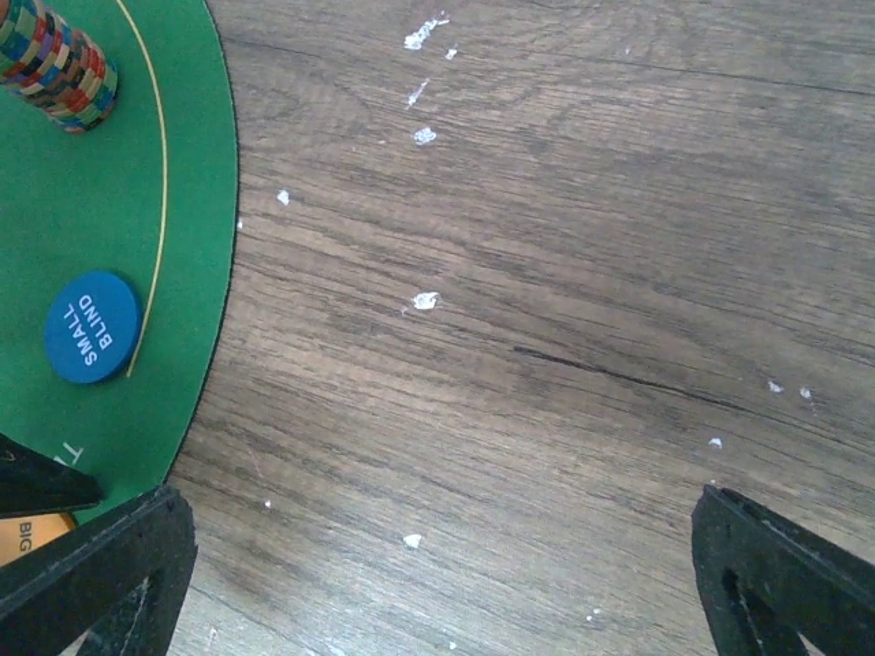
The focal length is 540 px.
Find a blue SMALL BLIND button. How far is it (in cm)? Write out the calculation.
Position in the image: (92, 327)
Opposite edges: (92, 272), (92, 383)
Apparent span = 383 - 272 = 111 px
Real span: about 4.9 cm
Depth = focal length * real span / apparent span = 540 * 4.9 / 111 = 23.8 cm
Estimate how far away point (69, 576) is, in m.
0.064
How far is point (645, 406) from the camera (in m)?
0.173
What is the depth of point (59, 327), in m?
0.233
